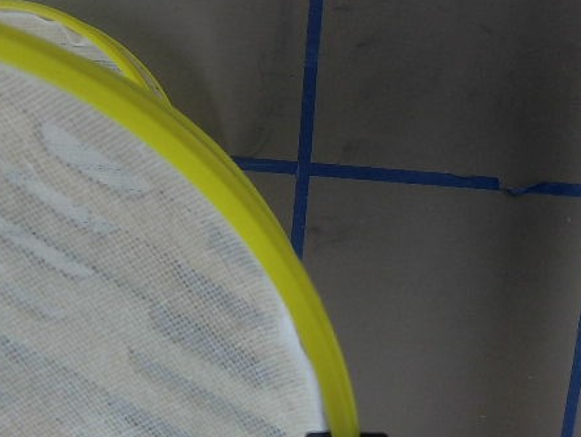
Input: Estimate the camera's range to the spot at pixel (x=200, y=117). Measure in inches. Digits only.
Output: 18.3
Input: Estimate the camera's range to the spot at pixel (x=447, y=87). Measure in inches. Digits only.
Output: 18.3
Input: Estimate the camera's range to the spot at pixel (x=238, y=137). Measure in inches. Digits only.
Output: 18.4
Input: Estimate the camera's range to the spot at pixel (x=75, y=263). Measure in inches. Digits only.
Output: 6.4
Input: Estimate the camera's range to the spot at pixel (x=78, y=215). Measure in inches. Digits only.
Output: 6.3
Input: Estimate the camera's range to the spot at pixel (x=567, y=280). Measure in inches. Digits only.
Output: 18.9
